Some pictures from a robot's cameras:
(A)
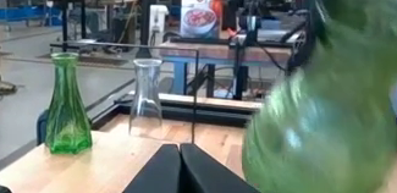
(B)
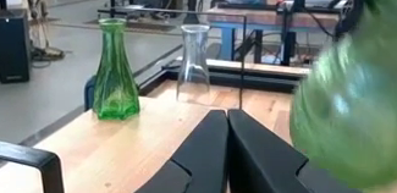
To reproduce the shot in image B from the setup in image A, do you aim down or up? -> down
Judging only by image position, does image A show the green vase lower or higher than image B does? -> lower
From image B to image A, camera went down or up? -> up
